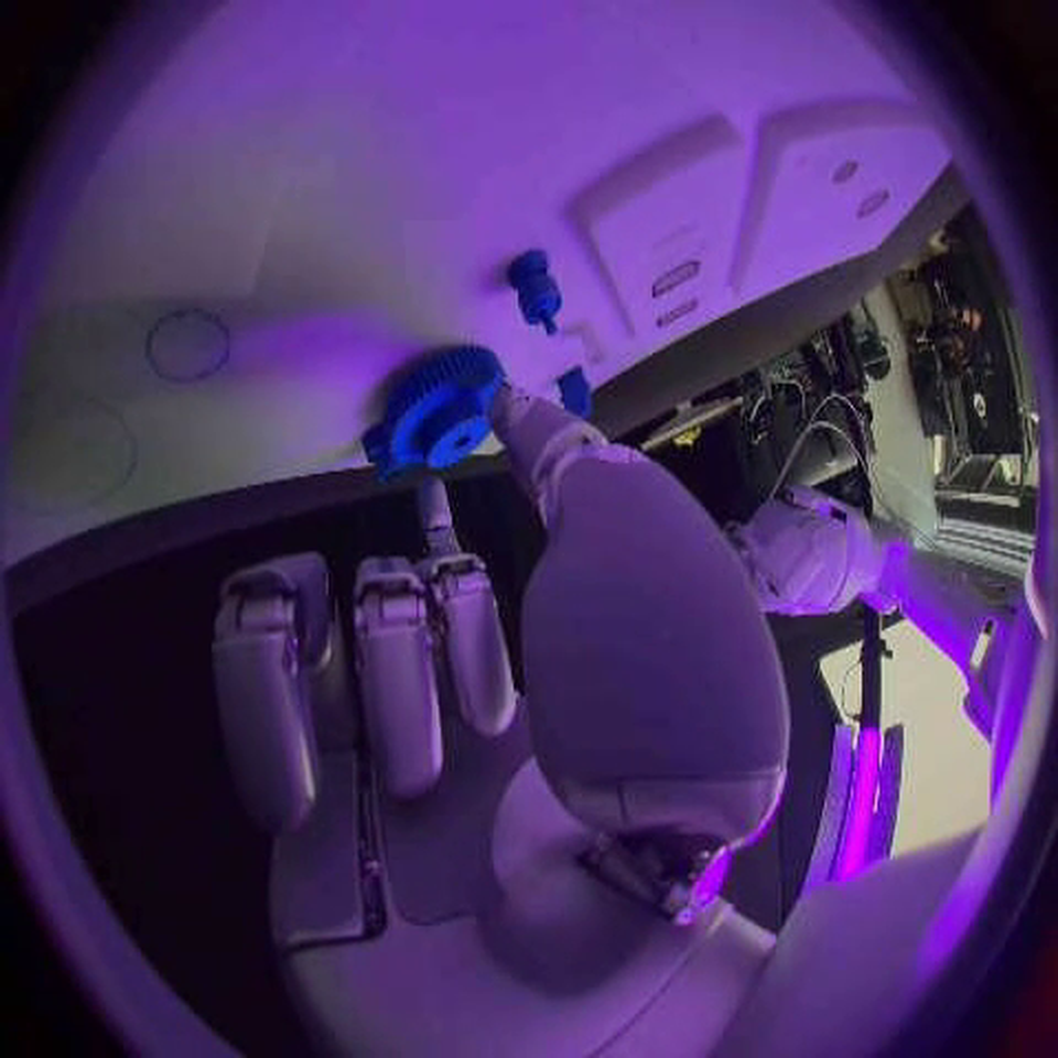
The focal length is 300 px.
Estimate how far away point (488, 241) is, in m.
0.07
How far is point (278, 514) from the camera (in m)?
0.18
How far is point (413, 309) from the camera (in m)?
0.08
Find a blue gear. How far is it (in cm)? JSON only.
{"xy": [439, 413], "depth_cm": 11.9}
